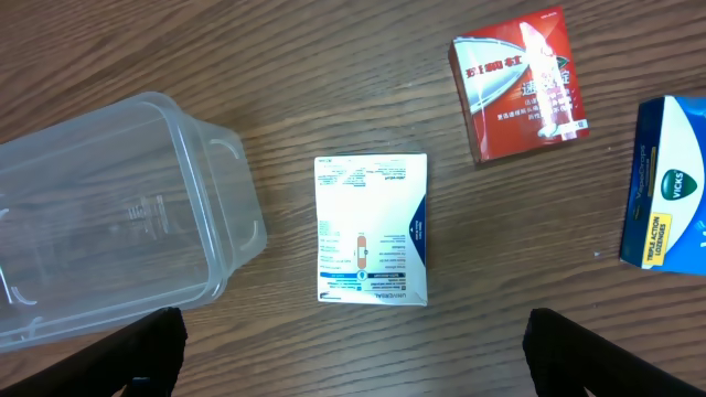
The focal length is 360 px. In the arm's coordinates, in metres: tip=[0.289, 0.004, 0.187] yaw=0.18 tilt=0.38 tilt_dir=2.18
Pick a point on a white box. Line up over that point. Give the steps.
White box: at (371, 229)
Spot straight below the gripper: (388, 227)
Offset right in the picture ≈ -0.012 m
Offset up in the picture ≈ -0.003 m
Picture right, in the arm's axes = (cos(yaw), sin(yaw)) = (cos(0.18), sin(0.18)) = (0.984, 0.179)
Picture up, in the arm's axes = (-sin(yaw), cos(yaw)) = (-0.179, 0.984)
Move = offset right × picture right + offset up × picture up = -0.012 × (0.984, 0.179) + (-0.003) × (-0.179, 0.984) = (-0.011, -0.005) m
Goal = tip + move = (0.289, 0.004) + (-0.011, -0.005) = (0.278, -0.001) m
Distance to move = √((-0.011)² + (-0.005)²) = 0.012 m
Lined up already (within 0.02 m)? 0.012 < 0.02, so yes
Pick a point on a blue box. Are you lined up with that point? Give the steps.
Blue box: at (667, 181)
Spot straight below the gripper: (388, 227)
Offset right in the picture ≈ 0.178 m
Offset up in the picture ≈ 0.035 m
Picture right, in the arm's axes = (cos(yaw), sin(yaw)) = (cos(0.18), sin(0.18)) = (0.984, 0.179)
Picture up, in the arm's axes = (-sin(yaw), cos(yaw)) = (-0.179, 0.984)
Move = offset right × picture right + offset up × picture up = 0.178 × (0.984, 0.179) + 0.035 × (-0.179, 0.984) = (0.169, 0.066) m
Goal = tip + move = (0.289, 0.004) + (0.169, 0.066) = (0.458, 0.070) m
Distance to move = √(0.169² + 0.066²) = 0.181 m
Lined up (within 0.02 m)? 0.181 ≥ 0.02, so no
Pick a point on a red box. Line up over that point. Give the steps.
Red box: at (519, 82)
Spot straight below the gripper: (388, 227)
Offset right in the picture ≈ 0.085 m
Offset up in the picture ≈ 0.099 m
Picture right, in the arm's axes = (cos(yaw), sin(yaw)) = (cos(0.18), sin(0.18)) = (0.984, 0.179)
Picture up, in the arm's axes = (-sin(yaw), cos(yaw)) = (-0.179, 0.984)
Move = offset right × picture right + offset up × picture up = 0.085 × (0.984, 0.179) + 0.099 × (-0.179, 0.984) = (0.066, 0.113) m
Goal = tip + move = (0.289, 0.004) + (0.066, 0.113) = (0.355, 0.117) m
Distance to move = √(0.066² + 0.113²) = 0.131 m
Lined up already (within 0.02 m)? 0.131 ≥ 0.02, so no
